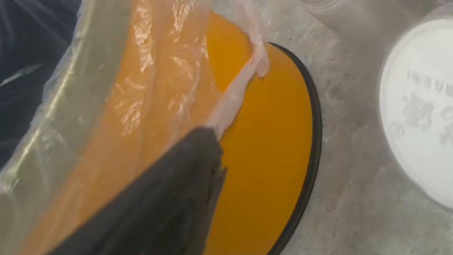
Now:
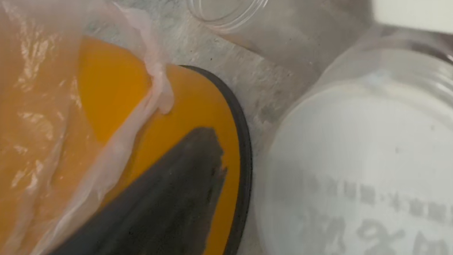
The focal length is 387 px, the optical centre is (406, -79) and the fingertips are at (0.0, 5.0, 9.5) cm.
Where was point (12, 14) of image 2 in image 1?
out of view
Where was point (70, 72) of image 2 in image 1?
[202, 31]
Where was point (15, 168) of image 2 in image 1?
[169, 96]
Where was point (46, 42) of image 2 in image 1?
[188, 5]
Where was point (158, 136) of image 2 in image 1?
[255, 95]
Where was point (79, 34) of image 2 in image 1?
[208, 3]
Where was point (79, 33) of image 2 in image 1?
[208, 2]
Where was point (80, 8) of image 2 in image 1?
out of view
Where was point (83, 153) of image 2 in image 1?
[210, 95]
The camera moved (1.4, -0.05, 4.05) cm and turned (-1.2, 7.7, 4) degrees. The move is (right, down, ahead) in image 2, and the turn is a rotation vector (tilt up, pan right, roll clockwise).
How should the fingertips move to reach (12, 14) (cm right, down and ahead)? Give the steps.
Same point in image 1: out of view, so can't triangulate
Estimated depth ≈ 21.2 cm
Right of the camera ≈ -21.7 cm
Down from the camera ≈ 4.7 cm
From the fingertips = (right, down, depth) - fingertips = (-21.7, 4.7, 21.2) - (0.0, 5.0, 9.5) = (-21.7, -0.3, 11.7) cm
Between the fingers? no
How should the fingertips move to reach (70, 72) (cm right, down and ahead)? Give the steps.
Same point in image 1: (202, 31)
Lens distortion: small
Without the rotation = (202, 31) rotated by (1.2, -7.7, -4) degrees = (141, 48)
Disparity in x = 141 - 70 = 71 px
Pixels from centre = 141 - 406 = -265 px
Depth = (focal length * move right - pixels from centre * move ahead) / disparity = (387 * 1.4 - (-265) * 4.05) / 71 = (541.8 - (-1073.25)) / 71 = 1615.05 / 71 = 22.7 cm
Right of the camera ≈ -19.8 cm
Down from the camera ≈ 8.3 cm
From the fingertips = (right, down, depth) - fingertips = (-19.8, 8.3, 22.7) - (0.0, 5.0, 9.5) = (-19.8, 3.3, 13.2) cm
Between the fingers? no
